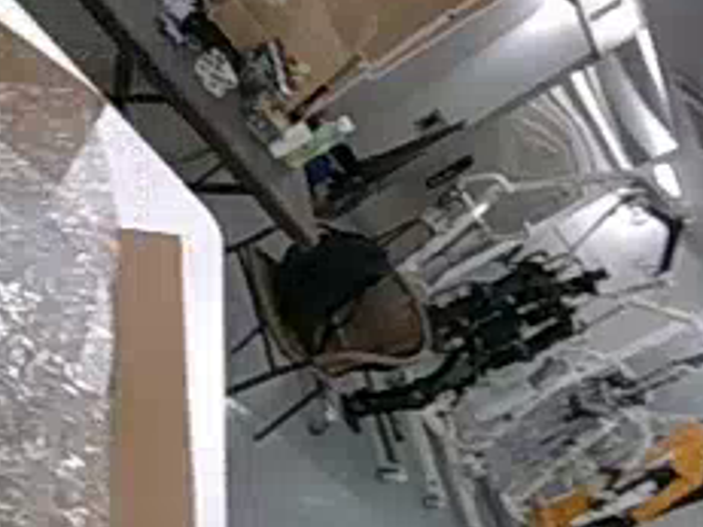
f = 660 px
how far is it the surface at (658, 65) to the surface at (330, 339)
Answer in a sentence. -> The straight-line distance between the surface at (658, 65) and the surface at (330, 339) is 3.85 meters.
Depth estimate for the surface at (564, 324), please. Answer in a sentence. -> Along the camera's viewing axis, the surface at (564, 324) is 3.15 meters out.
distance the surface at (269, 318) and the surface at (324, 406)
Answer in a sentence. -> Measured in 3D, the distance from the surface at (269, 318) to the surface at (324, 406) is 1.19 meters.
How far away from the viewer does the surface at (363, 403) sit? Answer in a sentence. -> The z-distance from the camera to the surface at (363, 403) is 3.36 meters.
Figure out the depth difference between the surface at (658, 65) and the closer surface at (324, 406)
Answer in a sentence. -> From the camera, the surface at (658, 65) is more distant than the surface at (324, 406) by 1.84 meters.
Along the viewing direction, how far away is the surface at (330, 339)? Answer in a sentence. -> The scene depth at the surface at (330, 339) is 2.21 meters.
Report the depth value at the surface at (324, 421). Answer in a sentence. -> Along the camera's viewing axis, the surface at (324, 421) is 3.05 meters out.
The surface at (269, 318): less than 1 meter from camera? Yes or no? -> No
